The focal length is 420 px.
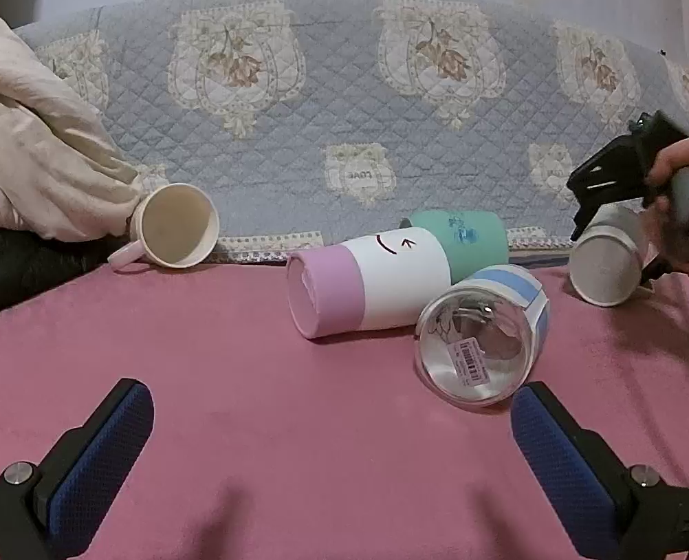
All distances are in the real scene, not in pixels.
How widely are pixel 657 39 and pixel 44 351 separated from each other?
1.109 meters

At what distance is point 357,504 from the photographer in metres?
0.172

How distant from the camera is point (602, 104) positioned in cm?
55.4

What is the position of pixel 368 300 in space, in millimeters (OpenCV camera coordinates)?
(16, 14, 289)

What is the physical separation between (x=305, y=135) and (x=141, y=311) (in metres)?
0.326

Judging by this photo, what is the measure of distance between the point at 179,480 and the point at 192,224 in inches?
11.29

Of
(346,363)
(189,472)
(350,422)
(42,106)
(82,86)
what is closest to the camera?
(189,472)

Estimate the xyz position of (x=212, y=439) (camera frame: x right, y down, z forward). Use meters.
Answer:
(-0.067, 0.083, 0.201)

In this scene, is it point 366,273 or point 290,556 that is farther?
point 366,273

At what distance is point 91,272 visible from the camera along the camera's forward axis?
0.370 meters

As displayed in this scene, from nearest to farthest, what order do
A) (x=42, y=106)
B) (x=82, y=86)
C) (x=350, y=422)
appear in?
(x=350, y=422) < (x=42, y=106) < (x=82, y=86)

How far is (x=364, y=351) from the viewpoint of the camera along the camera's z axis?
29.1cm

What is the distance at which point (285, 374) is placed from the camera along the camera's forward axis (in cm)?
25.9

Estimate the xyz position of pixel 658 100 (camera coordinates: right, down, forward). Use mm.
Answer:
(576, -316, 560)

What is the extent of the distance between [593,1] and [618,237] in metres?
0.602

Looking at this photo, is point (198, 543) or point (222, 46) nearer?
point (198, 543)

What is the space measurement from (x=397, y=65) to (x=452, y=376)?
17.49 inches

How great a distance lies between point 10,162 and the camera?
284 millimetres

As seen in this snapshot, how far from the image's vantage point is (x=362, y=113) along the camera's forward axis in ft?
1.736

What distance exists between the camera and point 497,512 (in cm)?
16.5

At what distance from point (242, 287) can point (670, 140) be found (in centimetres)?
37.3

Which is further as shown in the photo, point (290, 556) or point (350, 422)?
point (350, 422)

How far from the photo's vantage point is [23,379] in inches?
8.28
